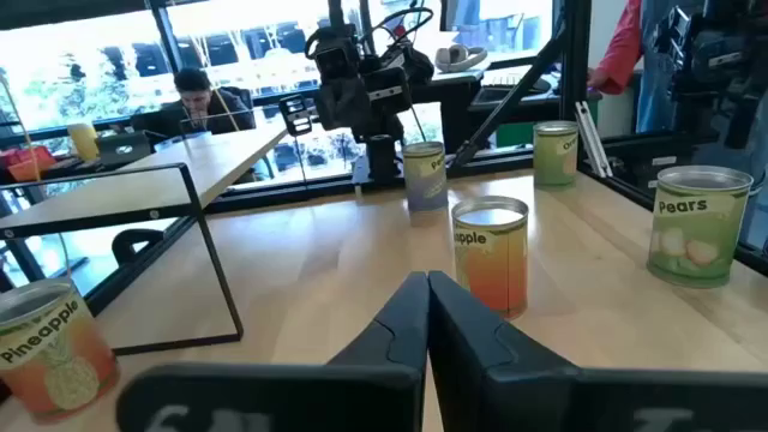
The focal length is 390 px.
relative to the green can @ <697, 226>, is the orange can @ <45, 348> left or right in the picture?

Left

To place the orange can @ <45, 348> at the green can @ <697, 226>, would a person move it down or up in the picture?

Up

